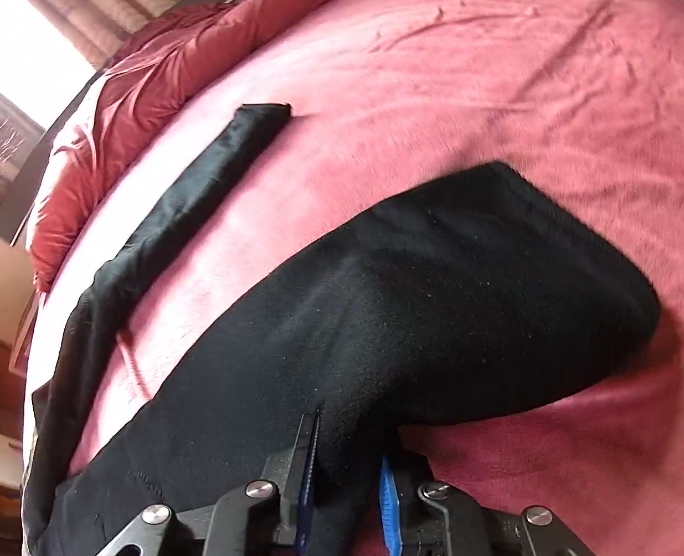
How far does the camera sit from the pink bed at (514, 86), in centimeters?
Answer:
28.7 cm
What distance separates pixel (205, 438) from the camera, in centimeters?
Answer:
18.1 cm
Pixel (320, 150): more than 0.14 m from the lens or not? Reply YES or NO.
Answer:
YES
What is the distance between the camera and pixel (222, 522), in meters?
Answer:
0.060 m
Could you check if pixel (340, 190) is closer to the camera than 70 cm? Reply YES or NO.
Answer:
YES
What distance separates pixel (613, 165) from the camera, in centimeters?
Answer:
19.5 cm
